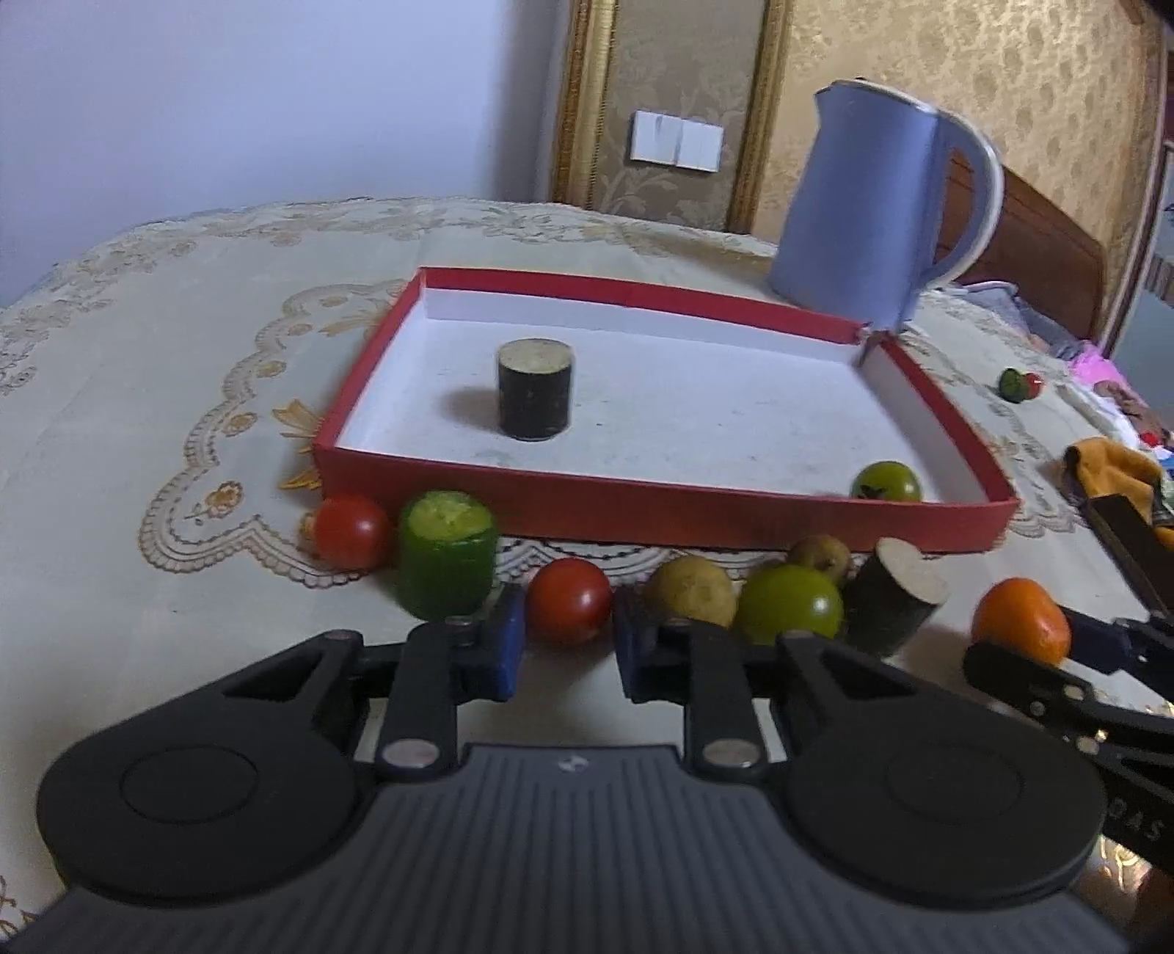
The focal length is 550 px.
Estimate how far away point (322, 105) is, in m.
0.691
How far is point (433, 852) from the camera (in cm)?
4.5
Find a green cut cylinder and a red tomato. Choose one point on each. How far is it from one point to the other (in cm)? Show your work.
Green cut cylinder: at (446, 562), depth ≈ 15.6 cm
Red tomato: at (569, 600), depth ≈ 13.8 cm
Gap in the image plane ≈ 3.7 cm
Depth gap = 15.6 - 13.8 = 1.8 cm
Distance = sqrt(gap in the image plane^2 + depth gap^2) = sqrt(3.7^2 + 1.8^2) = 4.1 cm
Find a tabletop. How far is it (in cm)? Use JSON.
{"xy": [147, 368], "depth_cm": 25.6}
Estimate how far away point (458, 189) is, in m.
0.862
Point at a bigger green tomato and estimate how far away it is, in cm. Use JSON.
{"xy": [789, 602], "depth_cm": 15.4}
